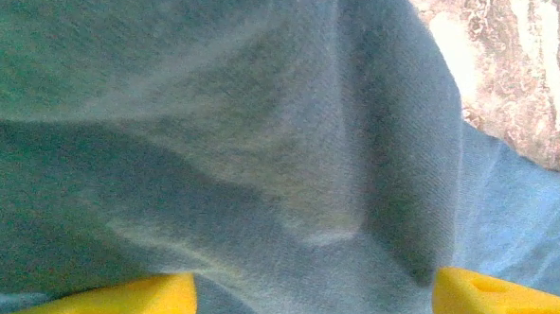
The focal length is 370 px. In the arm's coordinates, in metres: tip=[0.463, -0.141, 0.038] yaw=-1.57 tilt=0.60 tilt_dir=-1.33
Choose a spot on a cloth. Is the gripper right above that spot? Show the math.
Cloth: pixel (230, 106)
Where the gripper would land: (290, 266)
Gap right in the picture ≈ -0.012 m
Gap up in the picture ≈ 0.046 m
Picture right, in the arm's axes = (cos(yaw), sin(yaw)) = (cos(-1.57), sin(-1.57)) = (0.001, -1.000)
Picture up, in the arm's axes = (-sin(yaw), cos(yaw)) = (1.000, 0.001)
Move = gap right × picture right + gap up × picture up = -0.012 × (0.001, -1.000) + 0.046 × (1.000, 0.001) = (0.046, 0.012) m
New position = tip + move = (0.463, -0.141) + (0.046, 0.012) = (0.509, -0.129) m
Distance to move = √(0.046² + 0.012²) = 0.048 m
Lined up (within 0.02 m)? 0.048 ≥ 0.02, so no
